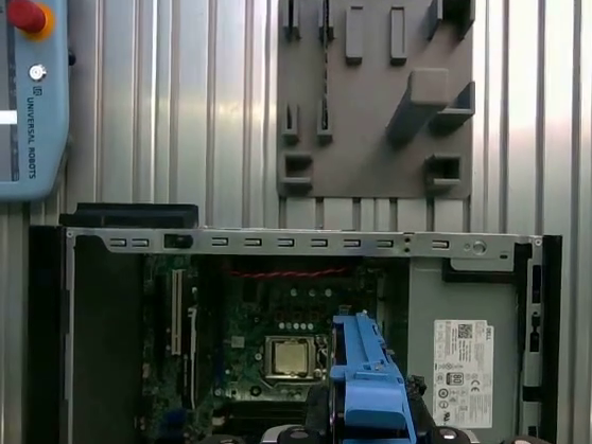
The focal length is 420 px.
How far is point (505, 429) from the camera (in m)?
0.296
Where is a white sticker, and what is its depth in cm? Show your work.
Location: (463, 341)
Edge pixels: (434, 373), (493, 374)
Size in pixels = √((493 − 434)² + (374 − 373)²) = 59 px
True size ≈ 4.2 cm
Depth = focal length × true size / size in pixels = 420 × 4.2 / 59 = 29.9 cm
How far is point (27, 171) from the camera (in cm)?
40.6
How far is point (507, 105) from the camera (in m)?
0.452
